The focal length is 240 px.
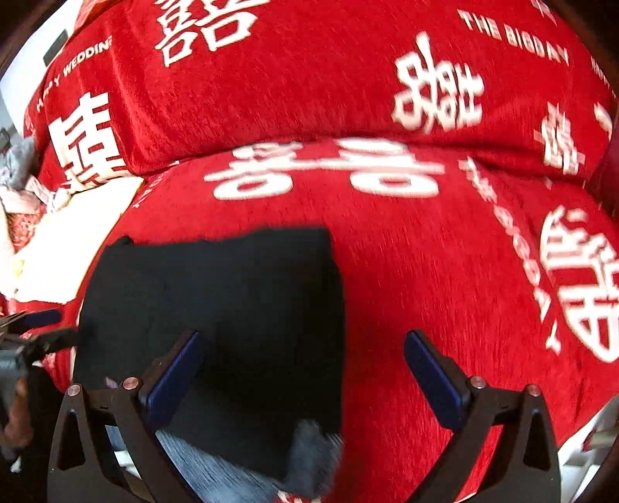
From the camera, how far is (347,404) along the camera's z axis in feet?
0.518

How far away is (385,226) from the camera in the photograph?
0.249 metres

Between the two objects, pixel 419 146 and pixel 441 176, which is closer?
pixel 441 176

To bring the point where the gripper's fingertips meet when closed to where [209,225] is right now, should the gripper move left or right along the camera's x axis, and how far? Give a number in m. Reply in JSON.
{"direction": "left", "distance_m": 0.123}

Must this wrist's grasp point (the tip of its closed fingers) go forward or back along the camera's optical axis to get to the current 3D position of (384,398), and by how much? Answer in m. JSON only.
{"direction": "forward", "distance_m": 0.026}

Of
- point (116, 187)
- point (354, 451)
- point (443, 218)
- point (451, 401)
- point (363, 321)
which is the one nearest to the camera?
point (451, 401)

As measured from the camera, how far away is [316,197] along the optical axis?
0.956 feet

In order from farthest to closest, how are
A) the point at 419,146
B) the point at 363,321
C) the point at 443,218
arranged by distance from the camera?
the point at 419,146 → the point at 443,218 → the point at 363,321

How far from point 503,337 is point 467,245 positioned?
111 mm

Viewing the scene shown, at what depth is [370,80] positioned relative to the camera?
289 mm

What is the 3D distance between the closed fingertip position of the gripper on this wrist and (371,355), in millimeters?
79

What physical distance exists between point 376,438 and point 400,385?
4.7cm

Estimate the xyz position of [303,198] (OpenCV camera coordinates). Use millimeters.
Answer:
(-3, -82, 294)

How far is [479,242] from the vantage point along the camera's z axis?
0.728ft

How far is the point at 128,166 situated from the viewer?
1.518 feet

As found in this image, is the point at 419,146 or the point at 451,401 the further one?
the point at 419,146

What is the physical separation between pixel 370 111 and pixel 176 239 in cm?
36.3

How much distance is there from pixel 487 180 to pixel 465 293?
25.8 cm

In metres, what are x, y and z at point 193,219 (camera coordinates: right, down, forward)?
(-0.155, -0.061, 0.303)

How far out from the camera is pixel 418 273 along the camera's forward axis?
210 mm

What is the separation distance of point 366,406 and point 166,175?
0.535 meters

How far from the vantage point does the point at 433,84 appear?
269mm

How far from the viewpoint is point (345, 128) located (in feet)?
1.222

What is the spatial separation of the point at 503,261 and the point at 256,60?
0.461 metres

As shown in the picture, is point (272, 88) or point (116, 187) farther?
point (116, 187)

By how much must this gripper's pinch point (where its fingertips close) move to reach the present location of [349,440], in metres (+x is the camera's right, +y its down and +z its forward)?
(0.032, 0.098, 0.013)

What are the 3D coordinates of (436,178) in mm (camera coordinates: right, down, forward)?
(196, -125, 301)
